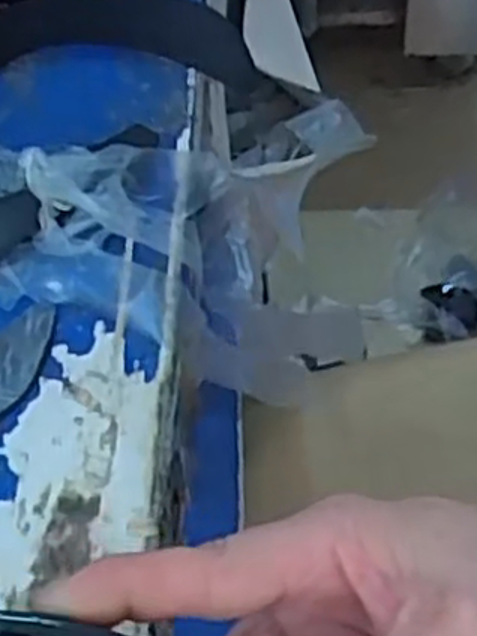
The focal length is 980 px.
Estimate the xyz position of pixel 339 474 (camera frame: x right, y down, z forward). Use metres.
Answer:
(0.050, 0.077, 0.485)

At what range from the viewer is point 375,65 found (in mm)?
1312

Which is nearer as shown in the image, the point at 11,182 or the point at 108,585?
the point at 108,585

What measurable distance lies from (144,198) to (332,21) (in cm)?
97.3

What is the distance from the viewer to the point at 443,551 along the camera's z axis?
0.818 feet

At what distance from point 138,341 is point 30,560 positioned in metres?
0.095

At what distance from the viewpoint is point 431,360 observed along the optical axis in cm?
49.7

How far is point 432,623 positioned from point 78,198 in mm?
227

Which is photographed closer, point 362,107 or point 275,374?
point 275,374

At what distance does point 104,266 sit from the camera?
15.94 inches

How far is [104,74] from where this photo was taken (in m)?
0.467

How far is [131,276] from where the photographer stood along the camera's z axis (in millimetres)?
401

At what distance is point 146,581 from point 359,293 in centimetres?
106.7

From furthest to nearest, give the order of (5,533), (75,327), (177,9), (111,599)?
(177,9) → (75,327) → (5,533) → (111,599)

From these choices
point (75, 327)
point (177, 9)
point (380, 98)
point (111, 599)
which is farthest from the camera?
point (380, 98)

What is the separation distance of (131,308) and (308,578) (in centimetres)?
17.4

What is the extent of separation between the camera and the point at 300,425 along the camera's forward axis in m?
0.486

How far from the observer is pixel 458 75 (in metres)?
1.317

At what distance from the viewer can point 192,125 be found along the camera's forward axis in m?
0.452

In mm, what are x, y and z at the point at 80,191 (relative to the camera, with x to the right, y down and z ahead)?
(-65, -52, 398)

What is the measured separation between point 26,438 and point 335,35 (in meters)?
1.035

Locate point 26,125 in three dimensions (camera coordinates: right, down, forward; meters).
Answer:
(-0.098, -0.089, 0.449)

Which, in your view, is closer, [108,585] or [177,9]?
[108,585]
